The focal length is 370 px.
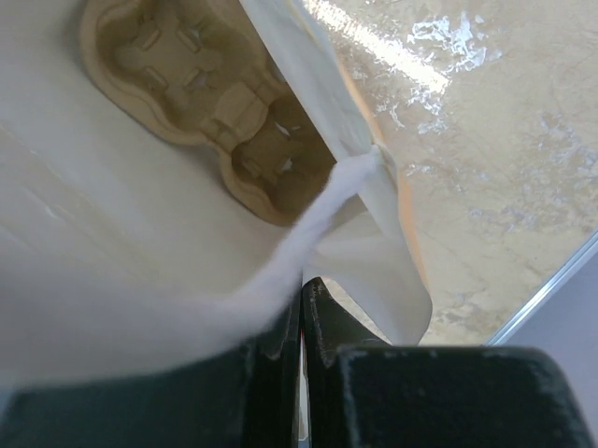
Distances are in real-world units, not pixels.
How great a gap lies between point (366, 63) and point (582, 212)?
0.855 feet

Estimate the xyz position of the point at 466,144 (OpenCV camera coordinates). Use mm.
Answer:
(150, -80, 343)

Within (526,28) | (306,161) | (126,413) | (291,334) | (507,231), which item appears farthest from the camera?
(507,231)

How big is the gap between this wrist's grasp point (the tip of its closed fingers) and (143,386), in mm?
118

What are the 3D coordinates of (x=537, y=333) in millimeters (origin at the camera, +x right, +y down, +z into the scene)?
(272, 122, 427)

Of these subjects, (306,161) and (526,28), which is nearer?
(306,161)

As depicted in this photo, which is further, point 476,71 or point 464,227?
point 464,227

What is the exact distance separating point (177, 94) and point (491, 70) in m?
0.27

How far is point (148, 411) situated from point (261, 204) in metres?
0.20

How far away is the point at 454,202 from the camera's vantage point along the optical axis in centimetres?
36.7

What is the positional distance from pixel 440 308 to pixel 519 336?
113 millimetres

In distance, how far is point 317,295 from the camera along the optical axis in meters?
0.11

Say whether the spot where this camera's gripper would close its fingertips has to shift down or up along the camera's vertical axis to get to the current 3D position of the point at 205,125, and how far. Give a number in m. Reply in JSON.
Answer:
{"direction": "up", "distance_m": 0.073}

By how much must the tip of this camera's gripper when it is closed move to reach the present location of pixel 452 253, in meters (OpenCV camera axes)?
(0.157, 0.007, 0.242)

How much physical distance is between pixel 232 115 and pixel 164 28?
55 millimetres

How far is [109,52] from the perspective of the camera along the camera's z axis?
184 mm

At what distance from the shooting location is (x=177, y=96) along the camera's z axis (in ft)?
0.64

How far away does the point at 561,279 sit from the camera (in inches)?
15.75

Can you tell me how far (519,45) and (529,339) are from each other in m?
0.33

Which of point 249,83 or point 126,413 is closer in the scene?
point 126,413

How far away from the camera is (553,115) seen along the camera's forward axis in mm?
326

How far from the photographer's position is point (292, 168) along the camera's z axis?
233 mm

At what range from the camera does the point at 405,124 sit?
1.112ft

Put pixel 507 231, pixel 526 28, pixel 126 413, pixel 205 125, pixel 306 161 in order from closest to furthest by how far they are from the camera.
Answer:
pixel 126 413 → pixel 205 125 → pixel 306 161 → pixel 526 28 → pixel 507 231

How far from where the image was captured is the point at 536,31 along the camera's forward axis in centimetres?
30.0

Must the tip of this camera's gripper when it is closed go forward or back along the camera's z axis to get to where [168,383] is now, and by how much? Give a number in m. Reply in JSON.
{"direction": "back", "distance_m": 0.118}

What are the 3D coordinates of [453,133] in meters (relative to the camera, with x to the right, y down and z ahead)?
(0.137, -0.090, 0.339)
